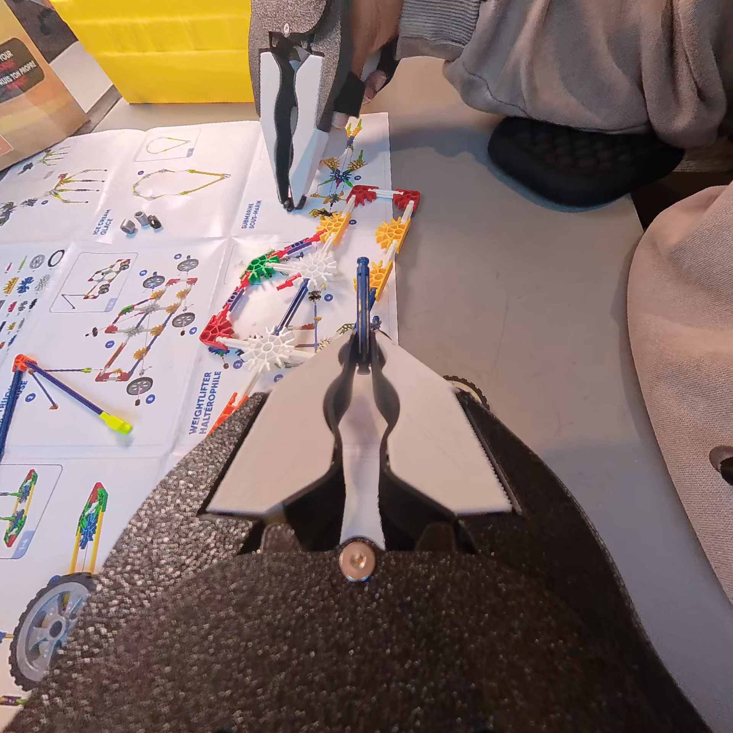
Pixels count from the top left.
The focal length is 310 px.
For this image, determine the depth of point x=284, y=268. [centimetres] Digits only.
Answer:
24.5
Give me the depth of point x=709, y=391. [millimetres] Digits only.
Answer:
150
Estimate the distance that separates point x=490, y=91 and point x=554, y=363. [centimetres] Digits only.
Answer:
25.8
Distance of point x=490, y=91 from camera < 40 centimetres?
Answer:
yes
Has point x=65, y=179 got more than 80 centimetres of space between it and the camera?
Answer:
no
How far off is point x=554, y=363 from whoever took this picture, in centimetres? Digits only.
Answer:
20.1
